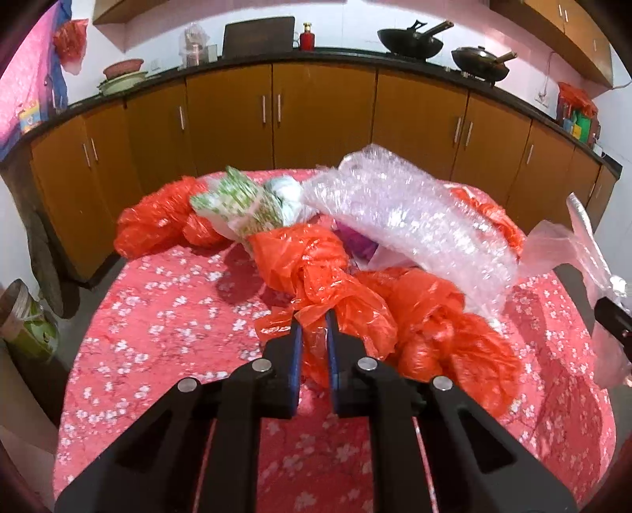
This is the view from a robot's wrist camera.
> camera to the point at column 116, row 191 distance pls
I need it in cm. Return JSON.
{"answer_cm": 83.3}
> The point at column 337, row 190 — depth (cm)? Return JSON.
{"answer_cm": 16.4}
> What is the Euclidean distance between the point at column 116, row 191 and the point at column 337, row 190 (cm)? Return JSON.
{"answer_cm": 119.8}
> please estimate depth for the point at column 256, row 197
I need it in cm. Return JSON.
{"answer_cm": 13.3}
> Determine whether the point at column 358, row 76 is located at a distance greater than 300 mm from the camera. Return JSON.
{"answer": true}
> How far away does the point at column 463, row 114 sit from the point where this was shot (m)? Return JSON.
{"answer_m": 0.706}
